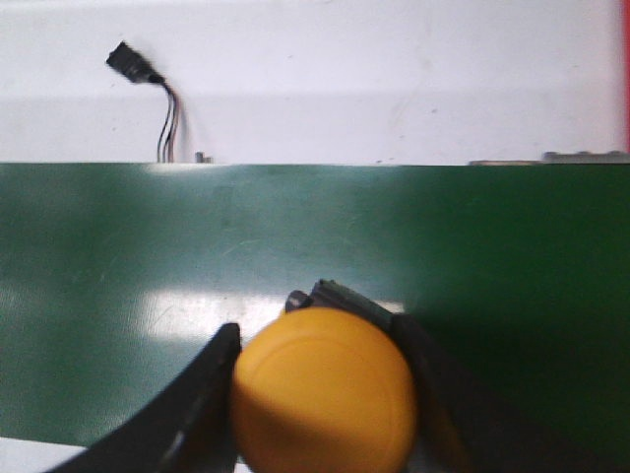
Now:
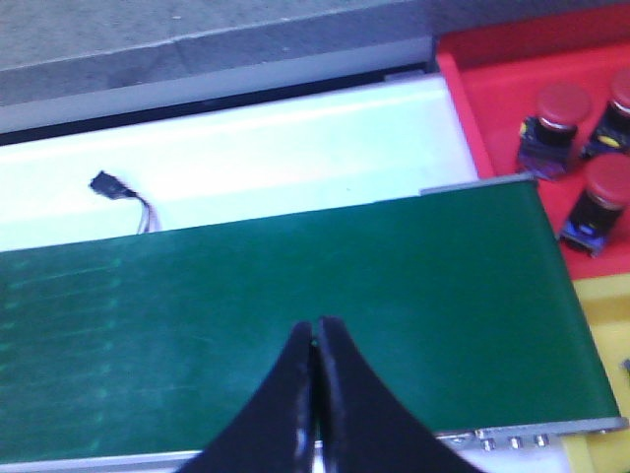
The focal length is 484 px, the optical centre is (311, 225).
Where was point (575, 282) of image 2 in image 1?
out of view
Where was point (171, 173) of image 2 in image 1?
[207, 57]
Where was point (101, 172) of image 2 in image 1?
[122, 45]
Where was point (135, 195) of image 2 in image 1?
[161, 81]
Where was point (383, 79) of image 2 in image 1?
out of view
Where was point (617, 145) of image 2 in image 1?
out of view
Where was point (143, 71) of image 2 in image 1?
out of view
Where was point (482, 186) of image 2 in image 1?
out of view
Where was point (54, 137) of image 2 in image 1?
out of view
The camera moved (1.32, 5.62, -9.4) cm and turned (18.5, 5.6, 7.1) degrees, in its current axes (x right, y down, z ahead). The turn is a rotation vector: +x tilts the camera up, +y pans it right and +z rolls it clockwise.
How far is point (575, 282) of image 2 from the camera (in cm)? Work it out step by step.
Match in image 1: out of view, so can't triangulate
Depth ≈ 32.7 cm
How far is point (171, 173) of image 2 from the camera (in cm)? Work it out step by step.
Match in image 1: (207, 57)
Lens distortion: small
Corrected for the turn = (207, 57) rotated by (-18.5, -5.6, -7.1) degrees = (153, 234)
Parallax in y = 234 - 173 = 61 px
Pixels from centre = 234 - 225 = 9 px
Depth = (focal length · move down - pixels from centre · move ahead) / parallax = (484 · 5.62 - 9 · (-9.4)) / 61 = (2720.08 - (-84.6)) / 61 = 2804.68 / 61 = 46.0 cm
